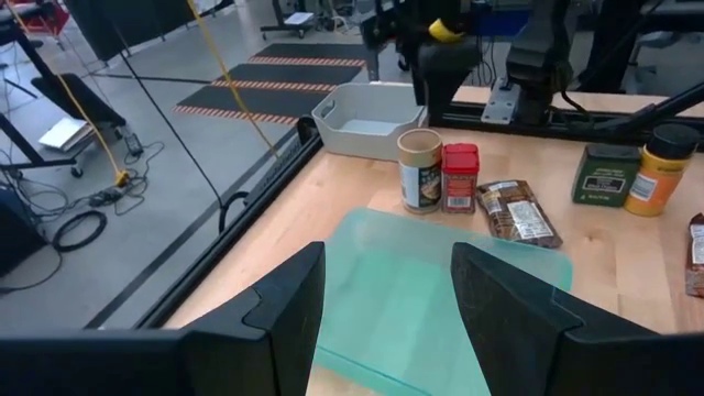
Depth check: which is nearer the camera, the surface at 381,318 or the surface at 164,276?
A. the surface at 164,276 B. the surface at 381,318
B
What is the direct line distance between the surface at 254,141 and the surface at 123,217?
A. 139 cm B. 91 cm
B
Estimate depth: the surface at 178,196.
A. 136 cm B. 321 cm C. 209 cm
C
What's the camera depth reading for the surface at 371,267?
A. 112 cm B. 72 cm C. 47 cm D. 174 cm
C
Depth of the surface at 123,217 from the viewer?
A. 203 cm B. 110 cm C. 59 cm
A
